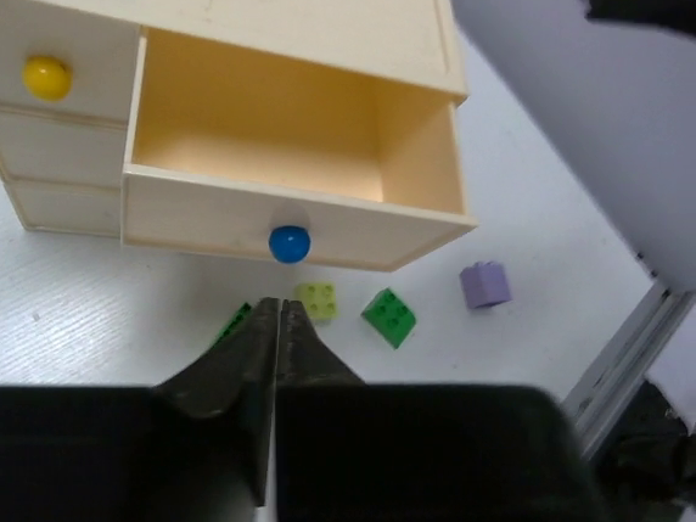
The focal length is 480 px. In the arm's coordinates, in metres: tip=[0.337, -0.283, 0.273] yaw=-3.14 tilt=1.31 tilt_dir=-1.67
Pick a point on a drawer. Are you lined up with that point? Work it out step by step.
Drawer: pixel (282, 142)
Where the gripper would land if it went straight down: (175, 398)
Error right in the image ≈ 0.026 m
Error up in the image ≈ 0.125 m
Image right, in the arm's axes = (cos(yaw), sin(yaw)) = (cos(-3.14), sin(-3.14)) = (-1.000, -0.002)
Image up, in the arm's axes = (-sin(yaw), cos(yaw)) = (0.002, -1.000)
Move = error right * image right + error up * image up = 0.026 * (-1.000, -0.002) + 0.125 * (0.002, -1.000) = (-0.026, -0.125) m
Goal = tip + move = (0.337, -0.283) + (-0.026, -0.125) = (0.311, -0.408) m
Length of the move = sqrt((-0.026)^2 + (-0.125)^2) = 0.128 m
Lined up (within 0.02 m)? 0.128 >= 0.02, so no
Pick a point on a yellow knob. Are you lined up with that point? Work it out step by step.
Yellow knob: pixel (48, 77)
Where the gripper would land if it went straight down: (175, 398)
Error right in the image ≈ -0.090 m
Error up in the image ≈ 0.102 m
Image right, in the arm's axes = (cos(yaw), sin(yaw)) = (cos(-3.14), sin(-3.14)) = (-1.000, -0.002)
Image up, in the arm's axes = (-sin(yaw), cos(yaw)) = (0.002, -1.000)
Move = error right * image right + error up * image up = -0.090 * (-1.000, -0.002) + 0.102 * (0.002, -1.000) = (0.090, -0.102) m
Goal = tip + move = (0.337, -0.283) + (0.090, -0.102) = (0.427, -0.385) m
Length of the move = sqrt(0.090^2 + (-0.102)^2) = 0.136 m
Lined up (within 0.02 m)? 0.136 >= 0.02, so no
